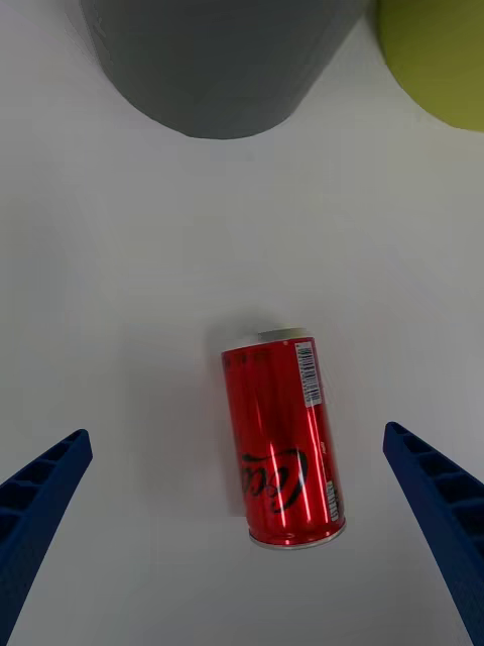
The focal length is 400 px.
(1) check: width of the can at pixel (283,434) < 22 mm? (yes/no)
Solution: No
(2) How long is the can at pixel (283,434) in actual size, in millimeters? Answer in a sentence.
Solution: The estimate for the length of the can at pixel (283,434) is 99 mm.
(3) How far does the can at pixel (283,434) lie from the point of view of this shot, in millimeters? Tell me briefly.
Solution: The depth at the can at pixel (283,434) is 195 mm.
